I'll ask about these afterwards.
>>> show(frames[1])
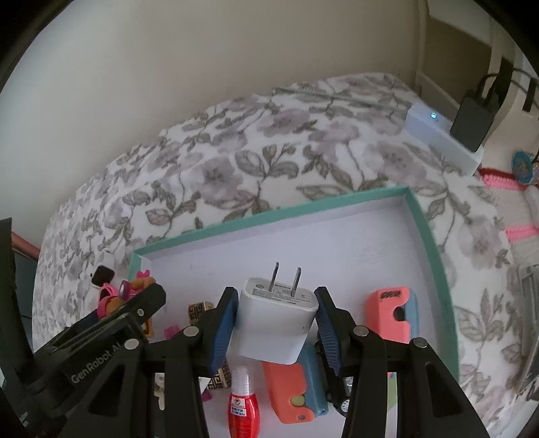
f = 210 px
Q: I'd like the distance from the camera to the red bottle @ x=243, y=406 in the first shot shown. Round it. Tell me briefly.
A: The depth is 12 cm.
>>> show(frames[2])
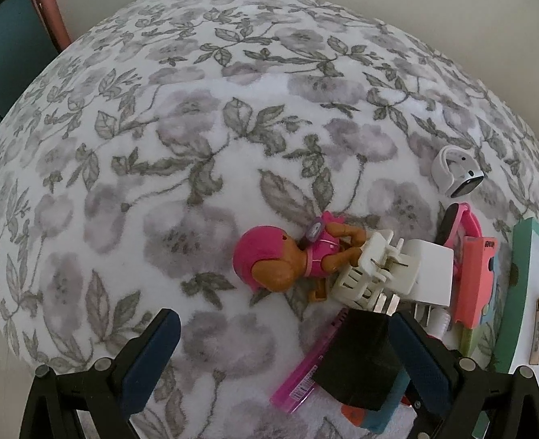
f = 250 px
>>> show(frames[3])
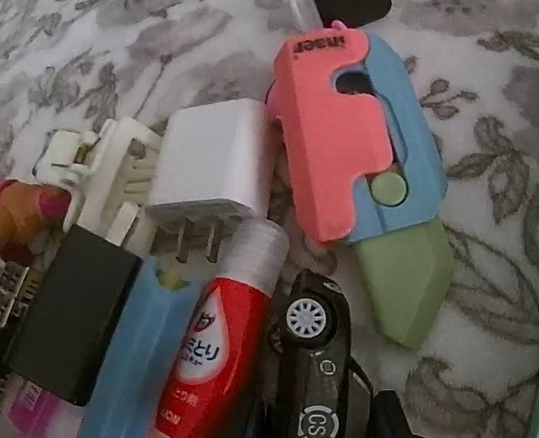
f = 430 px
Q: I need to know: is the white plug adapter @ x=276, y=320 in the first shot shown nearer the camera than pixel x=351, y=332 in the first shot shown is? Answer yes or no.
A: no
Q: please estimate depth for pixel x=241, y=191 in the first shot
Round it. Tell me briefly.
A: Maybe 22 cm.
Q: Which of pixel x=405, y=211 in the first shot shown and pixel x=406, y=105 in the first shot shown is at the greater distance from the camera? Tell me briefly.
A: Pixel x=406, y=105 in the first shot shown is the farther one.
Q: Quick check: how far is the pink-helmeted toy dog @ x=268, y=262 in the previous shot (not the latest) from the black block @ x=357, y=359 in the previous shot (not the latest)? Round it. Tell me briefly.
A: About 7 cm.
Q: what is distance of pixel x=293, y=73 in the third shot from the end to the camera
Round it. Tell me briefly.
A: About 31 cm.
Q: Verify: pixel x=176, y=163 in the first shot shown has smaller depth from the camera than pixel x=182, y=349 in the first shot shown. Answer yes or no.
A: no
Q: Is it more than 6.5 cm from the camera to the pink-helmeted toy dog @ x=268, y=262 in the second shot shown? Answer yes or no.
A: yes
